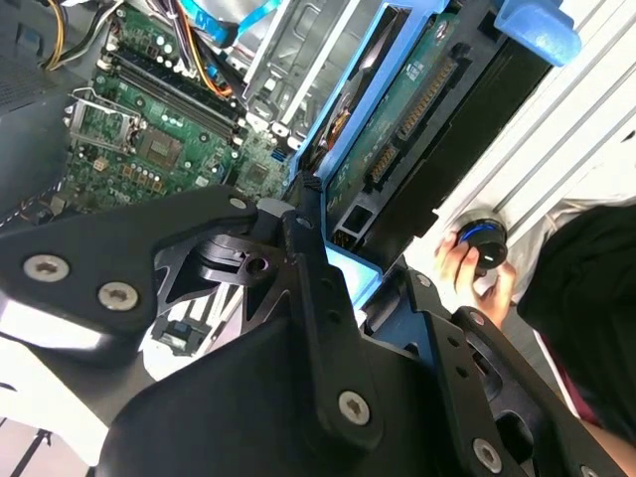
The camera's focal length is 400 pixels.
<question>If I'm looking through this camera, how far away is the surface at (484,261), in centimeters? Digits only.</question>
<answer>47.8</answer>
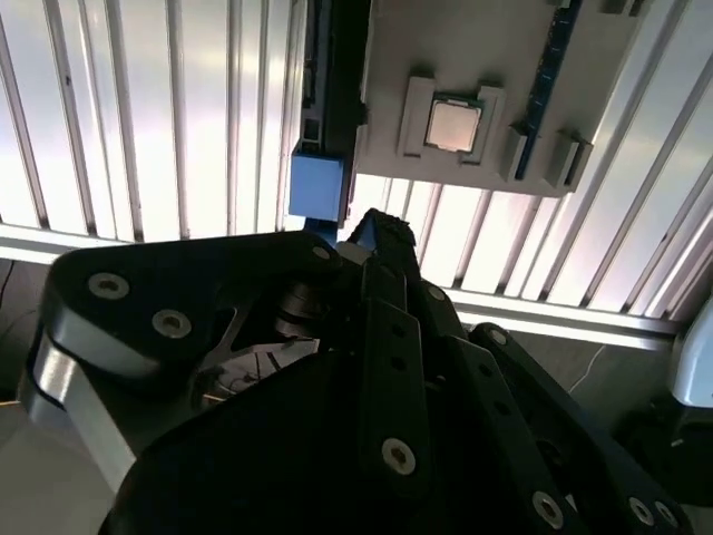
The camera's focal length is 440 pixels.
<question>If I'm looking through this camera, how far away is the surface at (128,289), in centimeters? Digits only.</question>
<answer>7.4</answer>
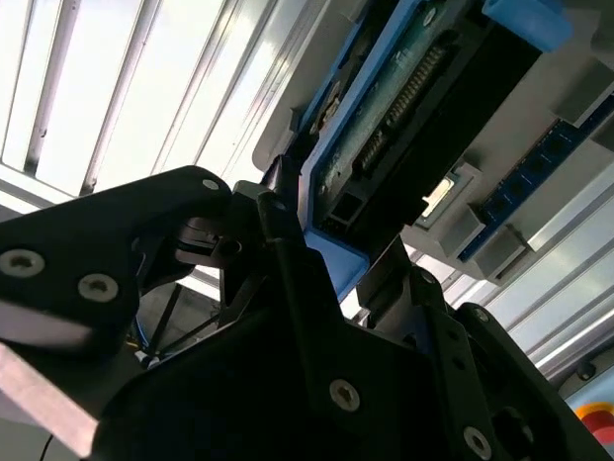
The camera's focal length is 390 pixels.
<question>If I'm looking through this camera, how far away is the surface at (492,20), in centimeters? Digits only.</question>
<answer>8.9</answer>
